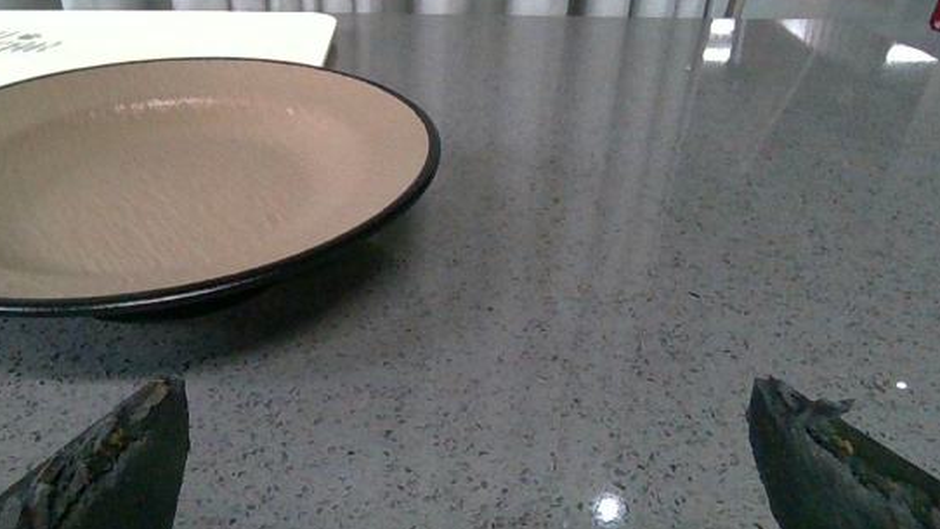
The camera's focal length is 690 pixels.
### How far apart sideways are the gripper tips and the plate at <144, 186>, and in what direction?
a. 12.1 centimeters left
b. 12.1 centimeters right
a.

### From the tips of the fingers, how far forward along the approach axis is the plate at <144, 186>?
a. 20.1 centimeters
b. 33.4 centimeters
a.

